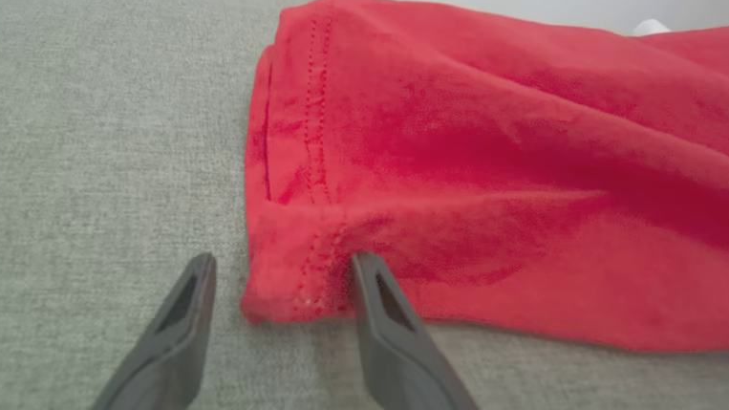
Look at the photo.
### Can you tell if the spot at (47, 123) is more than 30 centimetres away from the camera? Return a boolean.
false

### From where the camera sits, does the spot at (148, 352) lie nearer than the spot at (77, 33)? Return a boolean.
true

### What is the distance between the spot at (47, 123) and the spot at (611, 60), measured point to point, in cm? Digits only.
20.6

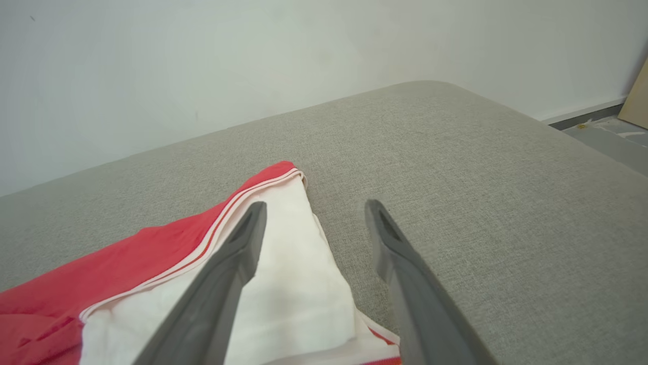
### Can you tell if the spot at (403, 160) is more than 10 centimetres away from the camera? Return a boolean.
true

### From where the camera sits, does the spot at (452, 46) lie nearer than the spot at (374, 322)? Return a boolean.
false

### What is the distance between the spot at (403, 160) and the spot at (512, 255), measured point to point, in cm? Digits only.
12.2

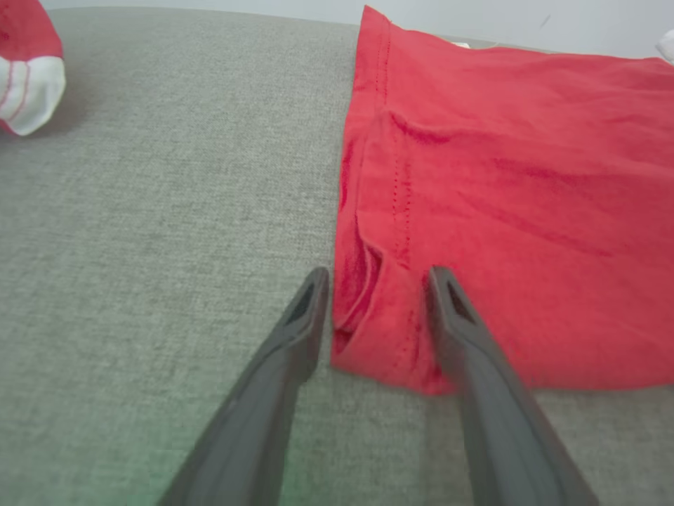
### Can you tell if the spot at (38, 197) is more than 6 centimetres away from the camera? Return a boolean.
true

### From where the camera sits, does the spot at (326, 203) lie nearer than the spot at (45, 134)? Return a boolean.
true

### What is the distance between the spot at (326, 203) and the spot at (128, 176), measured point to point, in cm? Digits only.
7.7

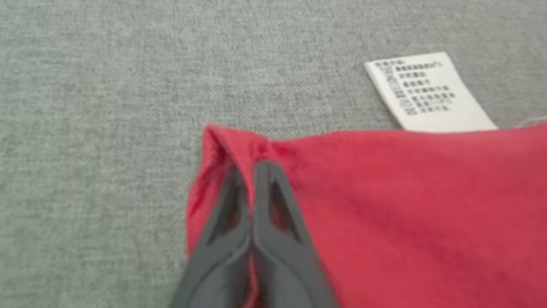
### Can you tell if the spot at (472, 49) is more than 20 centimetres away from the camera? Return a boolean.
false

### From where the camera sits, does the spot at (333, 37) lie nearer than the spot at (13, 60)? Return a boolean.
false

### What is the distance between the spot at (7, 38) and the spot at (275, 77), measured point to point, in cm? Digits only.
7.3

